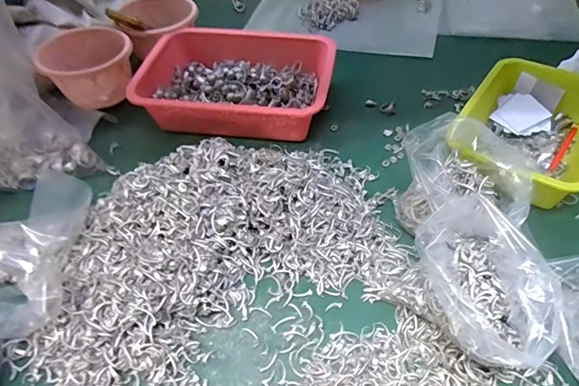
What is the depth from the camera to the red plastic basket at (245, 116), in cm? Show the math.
Edges: (131, 79), (328, 96)
True size across the line of sight: about 33.0 cm
Apparent size = sqrt((328 - 131)^2 + (96 - 79)^2) = 198 px
Focal length: about 430 px
Depth = focal length * true size / apparent size = 430 * 33.0 / 198 = 71.7 cm
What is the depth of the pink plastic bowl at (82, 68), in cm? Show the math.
Edges: (33, 63), (130, 63)
True size across the line of sight: about 16.3 cm
Apparent size = 130 - 33 = 97 px
Depth = focal length * true size / apparent size = 430 * 16.3 / 97 = 72.3 cm
